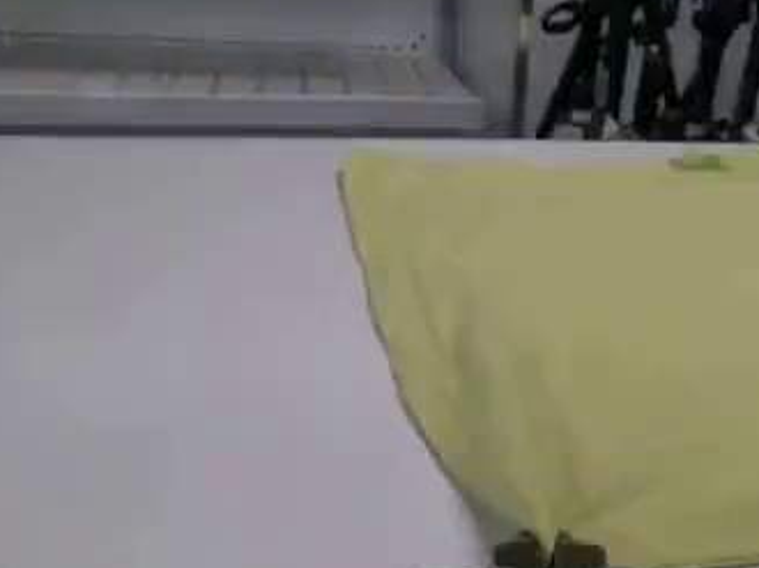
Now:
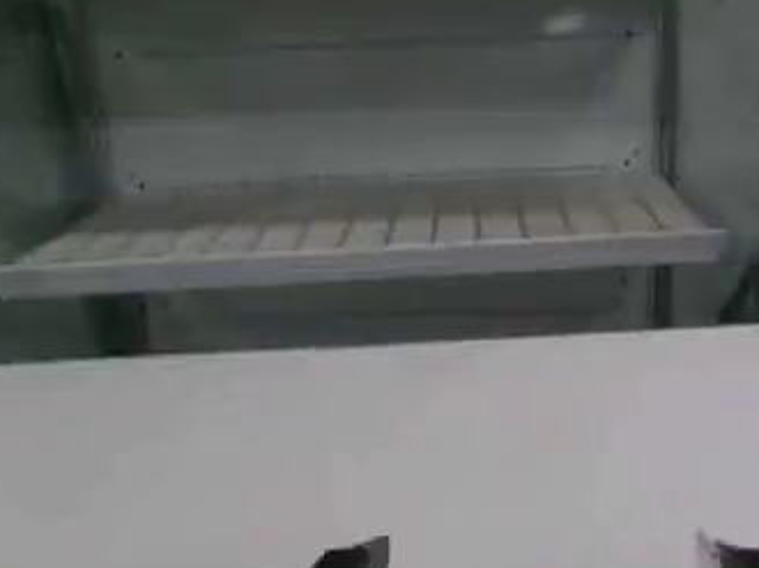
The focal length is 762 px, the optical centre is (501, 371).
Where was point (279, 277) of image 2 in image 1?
[48, 116]
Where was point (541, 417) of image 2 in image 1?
[259, 181]
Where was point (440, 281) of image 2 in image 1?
hidden
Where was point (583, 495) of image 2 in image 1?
[276, 221]
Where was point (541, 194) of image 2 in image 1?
[326, 65]
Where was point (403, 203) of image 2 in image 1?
[184, 61]
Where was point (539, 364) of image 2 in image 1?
[269, 153]
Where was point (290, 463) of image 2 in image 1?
[27, 199]
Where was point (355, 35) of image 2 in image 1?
out of view
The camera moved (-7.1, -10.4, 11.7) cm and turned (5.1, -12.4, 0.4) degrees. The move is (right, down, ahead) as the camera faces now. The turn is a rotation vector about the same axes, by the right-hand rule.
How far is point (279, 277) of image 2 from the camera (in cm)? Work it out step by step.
Same point in image 1: (48, 116)
Lens distortion: small
Without the rotation = (48, 116) rotated by (-5.1, 12.4, -0.4) degrees = (255, 212)
Disparity in y = 212 - 277 = -65 px
Pixels from centre = 212 - 371 = -159 px
Depth = (focal length * move down - pixels from centre * move ahead) / disparity = (762 * (-10.4) - (-159) * 11.7) / (-65) = (-7924.8 - (-1860.3)) / (-65) = -6064.5 / (-65) = 93.3 cm
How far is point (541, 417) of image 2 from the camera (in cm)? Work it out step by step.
Same point in image 1: (259, 181)
Lens distortion: small
Without the rotation = (259, 181) rotated by (-5.1, 12.4, -0.4) degrees = (433, 259)
Disparity in y = 259 - 417 = -158 px
Pixels from centre = 259 - 371 = -112 px
Depth = (focal length * move down - pixels from centre * move ahead) / disparity = (762 * (-10.4) - (-112) * 11.7) / (-158) = (-7924.8 - (-1310.4)) / (-158) = -6614.4 / (-158) = 41.9 cm
